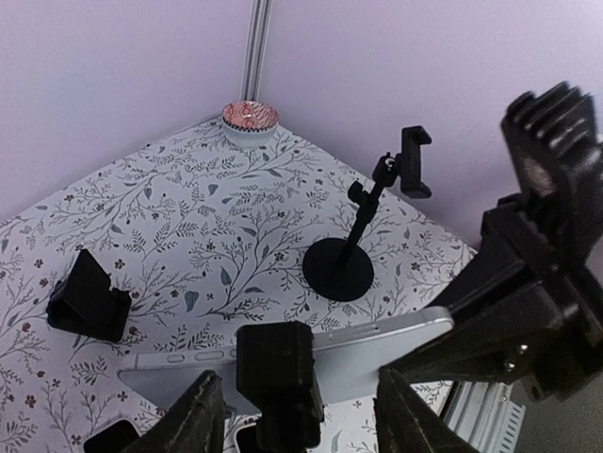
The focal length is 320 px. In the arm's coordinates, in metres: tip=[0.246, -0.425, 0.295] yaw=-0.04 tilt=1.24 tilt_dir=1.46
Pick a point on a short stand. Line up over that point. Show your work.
Short stand: at (82, 306)
Spot straight below the gripper: (298, 386)
Offset right in the picture ≈ -0.199 m
Offset up in the picture ≈ 0.112 m
Picture right, in the arm's axes = (cos(yaw), sin(yaw)) = (cos(-0.04), sin(-0.04)) = (0.999, -0.040)
Picture up, in the arm's axes = (-sin(yaw), cos(yaw)) = (0.040, 0.999)
Move = offset right * picture right + offset up * picture up = -0.199 * (0.999, -0.040) + 0.112 * (0.040, 0.999) = (-0.194, 0.120) m
Target = tip + move = (0.246, -0.425) + (-0.194, 0.120) = (0.052, -0.305) m
Length of the move = sqrt((-0.194)^2 + 0.120^2) = 0.228 m
Lined up already (within 0.02 m)? 0.228 >= 0.02, so no
